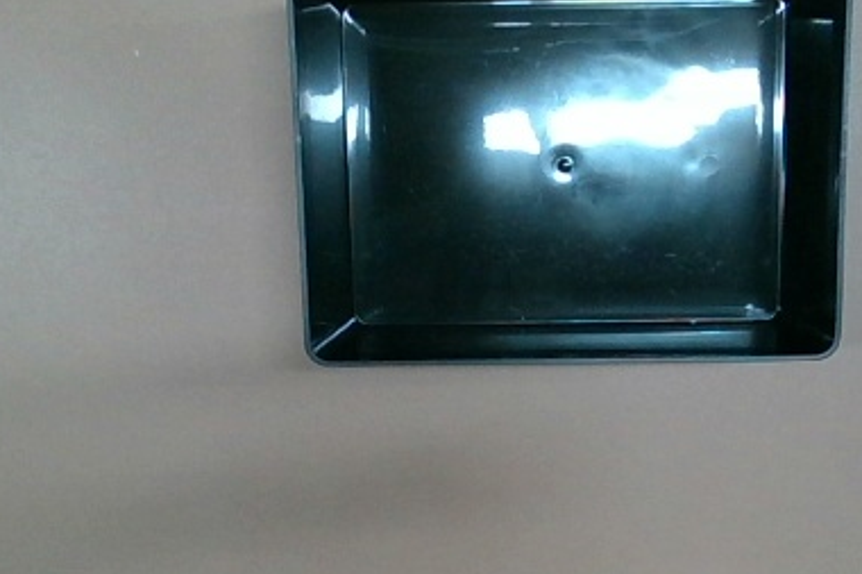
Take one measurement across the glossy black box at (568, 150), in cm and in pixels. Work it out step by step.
Real span ≈ 33.6 cm
Opposite edges: (297, 154), (842, 147)
Span in pixels = √((842 − 297)² + (154 − 147)²) = 545 px
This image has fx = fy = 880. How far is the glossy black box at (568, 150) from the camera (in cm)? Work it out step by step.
Depth = focal length × real span ÷ span in pixels = 880 × 33.6 ÷ 545 = 54.3 cm
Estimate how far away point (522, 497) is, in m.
0.645
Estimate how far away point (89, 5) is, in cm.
59.3
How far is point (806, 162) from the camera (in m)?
0.576
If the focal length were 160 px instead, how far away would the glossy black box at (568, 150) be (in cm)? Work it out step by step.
Depth = focal length × real span ÷ span in pixels = 160 × 33.6 ÷ 545 = 9.9 cm
